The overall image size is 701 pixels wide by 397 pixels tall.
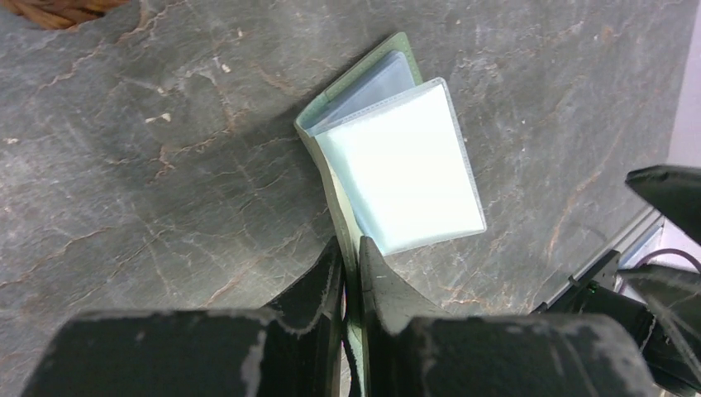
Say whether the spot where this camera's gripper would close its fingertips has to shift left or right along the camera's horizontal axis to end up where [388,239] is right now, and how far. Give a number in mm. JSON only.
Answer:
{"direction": "right", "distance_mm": 19}

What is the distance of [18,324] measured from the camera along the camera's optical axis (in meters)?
0.130

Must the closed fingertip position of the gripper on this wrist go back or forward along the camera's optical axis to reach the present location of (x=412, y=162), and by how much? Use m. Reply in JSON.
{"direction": "forward", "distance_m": 0.019}

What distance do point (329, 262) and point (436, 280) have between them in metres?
0.180

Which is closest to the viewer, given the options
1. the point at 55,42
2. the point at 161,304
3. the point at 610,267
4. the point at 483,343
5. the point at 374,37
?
the point at 483,343

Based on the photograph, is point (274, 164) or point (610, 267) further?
point (610, 267)

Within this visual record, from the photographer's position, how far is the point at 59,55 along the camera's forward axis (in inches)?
4.64

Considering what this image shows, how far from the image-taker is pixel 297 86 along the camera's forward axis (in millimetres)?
169

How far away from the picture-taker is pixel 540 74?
0.933 ft

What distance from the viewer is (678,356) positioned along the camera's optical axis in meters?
0.346

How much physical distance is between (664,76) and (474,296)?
397 mm

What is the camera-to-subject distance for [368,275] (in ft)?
0.328

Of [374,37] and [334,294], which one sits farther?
[374,37]

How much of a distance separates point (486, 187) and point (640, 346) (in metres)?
0.276

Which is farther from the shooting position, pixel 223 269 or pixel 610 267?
pixel 610 267

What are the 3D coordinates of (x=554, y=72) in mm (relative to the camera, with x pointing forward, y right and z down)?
(295, 165, -106)

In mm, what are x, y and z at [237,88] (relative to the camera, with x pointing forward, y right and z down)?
(154, -51, -48)

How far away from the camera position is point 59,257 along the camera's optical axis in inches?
5.19

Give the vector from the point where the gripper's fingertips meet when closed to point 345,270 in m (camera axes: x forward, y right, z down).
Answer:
(-0.041, -0.001, 0.003)

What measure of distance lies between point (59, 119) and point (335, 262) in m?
0.107

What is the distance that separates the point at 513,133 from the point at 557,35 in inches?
3.45

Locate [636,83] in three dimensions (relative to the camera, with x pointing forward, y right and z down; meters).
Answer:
(0.400, 0.317, -0.131)

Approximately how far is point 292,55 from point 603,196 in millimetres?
423

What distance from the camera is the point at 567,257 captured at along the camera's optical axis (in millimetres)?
407

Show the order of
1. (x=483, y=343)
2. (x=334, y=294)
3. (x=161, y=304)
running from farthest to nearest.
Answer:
(x=161, y=304) → (x=334, y=294) → (x=483, y=343)

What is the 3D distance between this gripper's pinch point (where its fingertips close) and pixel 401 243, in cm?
5.2

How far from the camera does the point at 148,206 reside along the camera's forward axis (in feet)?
0.475
